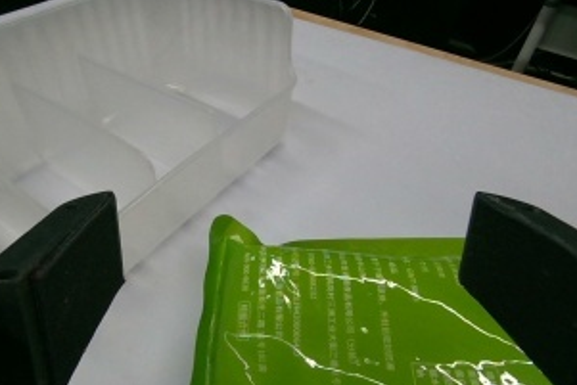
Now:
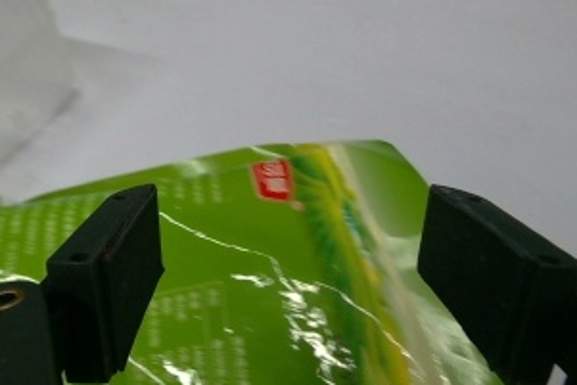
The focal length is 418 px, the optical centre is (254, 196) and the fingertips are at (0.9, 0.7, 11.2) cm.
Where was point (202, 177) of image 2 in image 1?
[451, 260]
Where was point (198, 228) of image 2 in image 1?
[460, 310]
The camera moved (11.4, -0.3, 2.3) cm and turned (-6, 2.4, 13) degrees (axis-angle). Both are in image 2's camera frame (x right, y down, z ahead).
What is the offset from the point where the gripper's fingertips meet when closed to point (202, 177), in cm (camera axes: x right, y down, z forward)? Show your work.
Match in image 1: (451, 260)
Lens distortion: small
Corrected for the turn = (451, 260) rotated by (6, -2.4, -13) degrees = (433, 173)
Disparity in x = 433 - 202 = 231 px
Pixels from centre = 433 - 254 = 179 px
Depth = (focal length * move right - pixels from centre * move ahead) / disparity = (418 * 11.4 - 179 * 2.3) / 231 = (4765.2 - 411.7) / 231 = 4353.5 / 231 = 18.8 cm
Right of the camera = (x - centre x) * depth / focal length = (202 - 254) * 18.8 / 418 = -2.3 cm
Down from the camera = (y - centre y) * depth / focal length = (177 - 196) * 18.8 / 418 = -0.9 cm
Offset = (right, down, depth) - fingertips = (-2.3, -0.9, 18.8) - (0.9, 0.7, 11.2) = (-3.2, -1.6, 7.6) cm
If I closed now, would that point be between the fingertips? no
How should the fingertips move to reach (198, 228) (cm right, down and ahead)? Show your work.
Match in image 1: (460, 310)
Lens distortion: small
Corrected for the turn = (460, 310) rotated by (6, -2.4, -13) degrees = (450, 218)
Disparity in x = 450 - 198 = 252 px
Pixels from centre = 450 - 254 = 196 px
Depth = (focal length * move right - pixels from centre * move ahead) / disparity = (418 * 11.4 - 196 * 2.3) / 252 = (4765.2 - 450.8) / 252 = 4314.4 / 252 = 17.1 cm
Right of the camera = (x - centre x) * depth / focal length = (198 - 254) * 17.1 / 418 = -2.3 cm
Down from the camera = (y - centre y) * depth / focal length = (228 - 196) * 17.1 / 418 = 1.3 cm
Offset = (right, down, depth) - fingertips = (-2.3, 1.3, 17.1) - (0.9, 0.7, 11.2) = (-3.2, 0.6, 5.9) cm
If I closed now, would that point be between the fingertips? no
